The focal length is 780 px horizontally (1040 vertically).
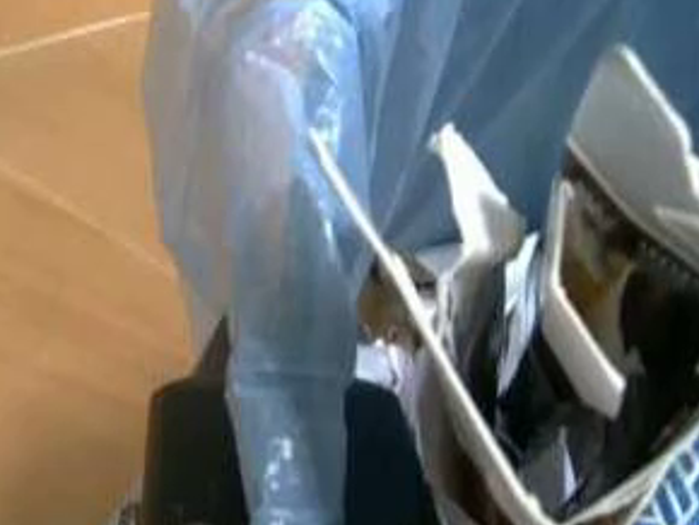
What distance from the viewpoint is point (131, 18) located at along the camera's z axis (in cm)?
49.3

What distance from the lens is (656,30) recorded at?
235 mm

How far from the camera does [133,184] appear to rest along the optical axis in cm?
44.8

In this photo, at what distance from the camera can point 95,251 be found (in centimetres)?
42.7

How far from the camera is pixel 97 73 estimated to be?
1.545 ft

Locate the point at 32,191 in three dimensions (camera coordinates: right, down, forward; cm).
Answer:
(-18.2, -3.2, 42.9)

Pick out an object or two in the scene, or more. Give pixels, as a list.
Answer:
- light blue plastic liner [300,386]

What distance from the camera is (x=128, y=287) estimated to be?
1.390 ft

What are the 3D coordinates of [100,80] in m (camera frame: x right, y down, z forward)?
(-0.153, -0.084, 0.469)

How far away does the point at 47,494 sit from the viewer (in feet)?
1.22

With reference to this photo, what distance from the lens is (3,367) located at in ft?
1.27
